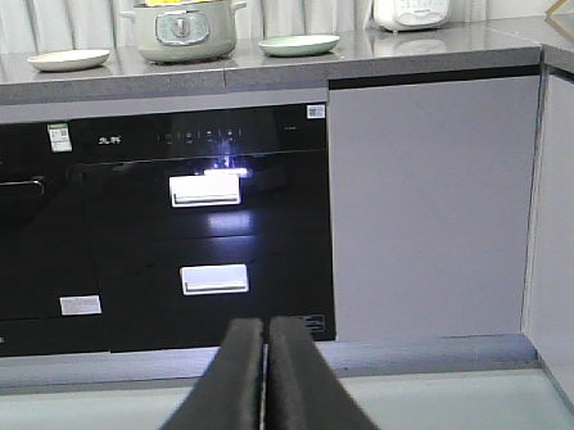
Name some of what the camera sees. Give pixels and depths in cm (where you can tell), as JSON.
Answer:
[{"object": "grey-green pot", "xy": [184, 35], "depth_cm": 154.5}, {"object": "pale green plate", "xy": [299, 44], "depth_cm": 153.5}, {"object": "cream plate", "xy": [67, 58]}]

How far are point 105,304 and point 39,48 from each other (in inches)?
35.41

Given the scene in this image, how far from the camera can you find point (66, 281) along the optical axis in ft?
5.256

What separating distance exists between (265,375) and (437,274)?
1.529 m

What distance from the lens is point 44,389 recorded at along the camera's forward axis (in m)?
1.758

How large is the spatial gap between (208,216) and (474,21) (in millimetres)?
1040

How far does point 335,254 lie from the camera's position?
1556mm

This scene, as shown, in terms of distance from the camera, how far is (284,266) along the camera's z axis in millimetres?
1569

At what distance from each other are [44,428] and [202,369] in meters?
0.418

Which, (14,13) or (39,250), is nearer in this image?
(39,250)

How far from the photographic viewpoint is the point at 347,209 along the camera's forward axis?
1510 millimetres

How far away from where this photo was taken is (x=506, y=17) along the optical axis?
76.68 inches

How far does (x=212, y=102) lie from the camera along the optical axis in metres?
1.408

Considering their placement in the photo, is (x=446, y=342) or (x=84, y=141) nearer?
(x=84, y=141)

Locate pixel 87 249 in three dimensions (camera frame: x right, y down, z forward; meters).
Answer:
(-0.493, 0.087, 1.566)

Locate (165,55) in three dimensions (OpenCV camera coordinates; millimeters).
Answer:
(-300, -392, 1556)

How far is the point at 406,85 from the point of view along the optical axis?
139.8 centimetres

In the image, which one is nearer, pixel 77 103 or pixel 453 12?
pixel 77 103
